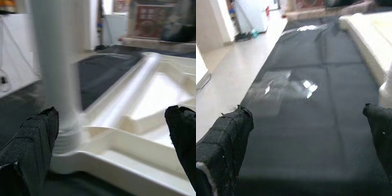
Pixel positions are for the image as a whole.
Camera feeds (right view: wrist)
Question: The black cloth at x=304, y=102 is how far from the camera? Use millimetres.
Answer: 321 mm

Question: Give me the depth of point x=302, y=22. Use millimetres.
Answer: 869 mm

Question: Which sits closer to the camera, point x=292, y=96 or point x=375, y=111, in this frame?
Answer: point x=375, y=111

Question: Tell me the distance between the camera and point x=326, y=20. Use millimetres.
Answer: 853 mm

Question: Which one is more distant from the lens: point x=221, y=128 or point x=305, y=68?
Answer: point x=305, y=68

Question: How far is point x=372, y=50 from me, looking through this camera? Use millimetres.
Answer: 388 mm

